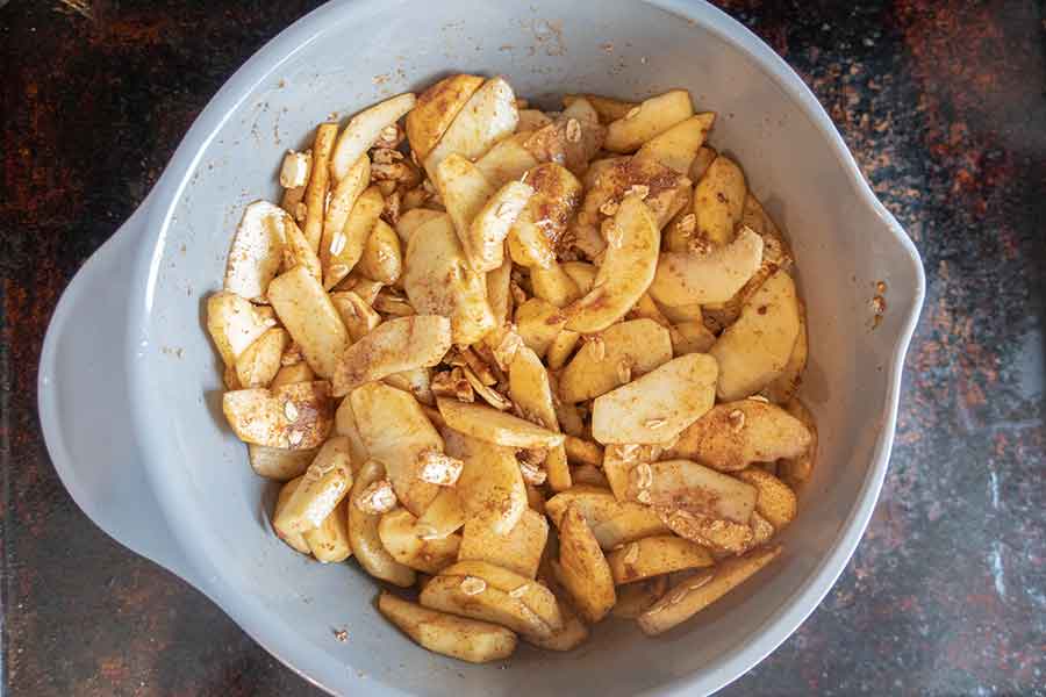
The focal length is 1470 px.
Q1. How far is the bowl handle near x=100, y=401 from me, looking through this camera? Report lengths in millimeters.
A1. 607 mm

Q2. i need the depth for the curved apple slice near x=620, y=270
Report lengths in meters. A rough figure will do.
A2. 0.62 m

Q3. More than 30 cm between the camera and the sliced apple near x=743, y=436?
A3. yes

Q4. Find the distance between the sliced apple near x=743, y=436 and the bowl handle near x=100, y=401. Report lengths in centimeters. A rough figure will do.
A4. 27 cm

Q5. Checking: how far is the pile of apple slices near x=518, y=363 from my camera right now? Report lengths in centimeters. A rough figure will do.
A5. 62 cm

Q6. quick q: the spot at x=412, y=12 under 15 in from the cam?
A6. no

